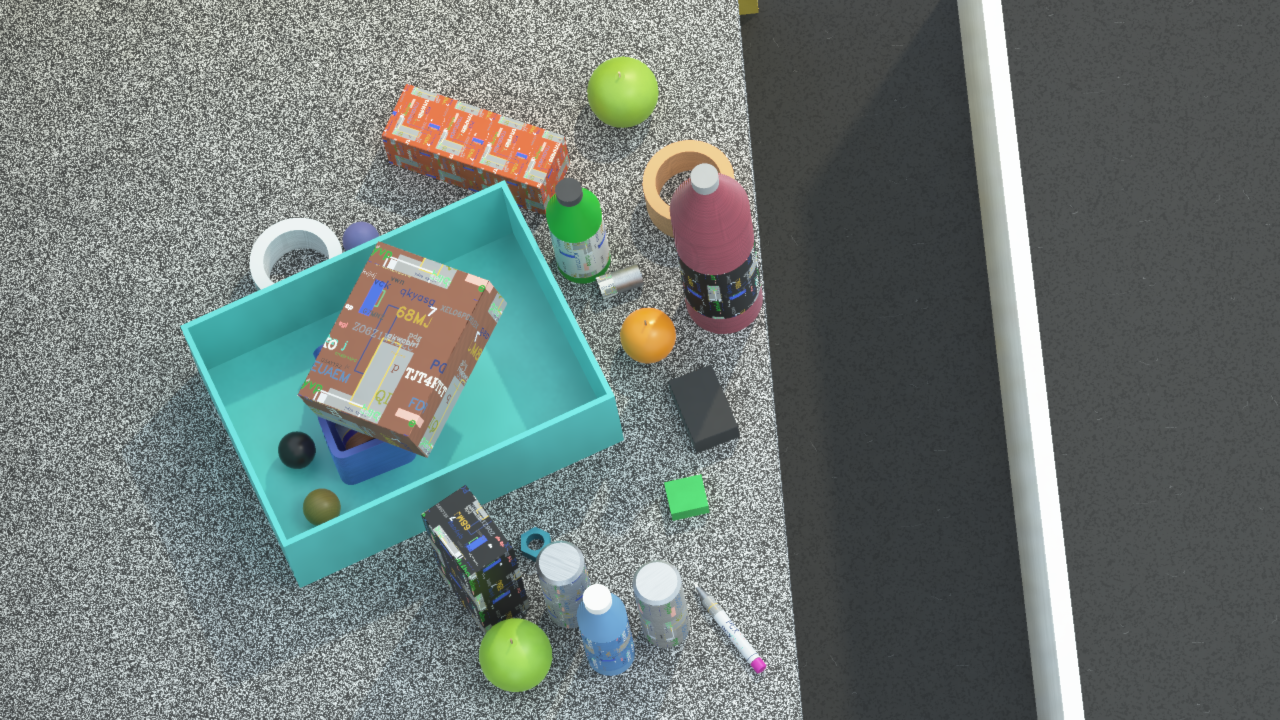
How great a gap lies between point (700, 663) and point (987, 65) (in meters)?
0.737

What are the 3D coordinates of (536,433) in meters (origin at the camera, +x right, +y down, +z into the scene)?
(-0.114, 0.081, 5.367)

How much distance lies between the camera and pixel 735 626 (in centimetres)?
536.6

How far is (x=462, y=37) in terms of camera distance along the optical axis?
5716mm

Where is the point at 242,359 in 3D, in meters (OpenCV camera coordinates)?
(-0.454, -0.001, 5.562)

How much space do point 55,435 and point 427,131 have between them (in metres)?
0.548

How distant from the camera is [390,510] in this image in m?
5.371

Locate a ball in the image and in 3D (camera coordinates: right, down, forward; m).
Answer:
(321,506), at (-0.355, 0.163, 5.432)

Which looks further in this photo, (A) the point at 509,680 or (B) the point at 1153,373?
(B) the point at 1153,373

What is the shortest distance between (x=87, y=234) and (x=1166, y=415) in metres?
1.449

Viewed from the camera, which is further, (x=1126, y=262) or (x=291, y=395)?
(x=1126, y=262)

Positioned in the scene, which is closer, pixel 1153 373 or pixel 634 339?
pixel 634 339

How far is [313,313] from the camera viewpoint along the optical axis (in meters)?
5.555

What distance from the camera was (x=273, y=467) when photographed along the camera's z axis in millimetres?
5502

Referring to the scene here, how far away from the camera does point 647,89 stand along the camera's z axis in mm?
5595

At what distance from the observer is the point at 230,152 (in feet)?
18.631

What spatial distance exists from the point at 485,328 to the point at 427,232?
0.172 m

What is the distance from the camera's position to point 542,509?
545.5cm
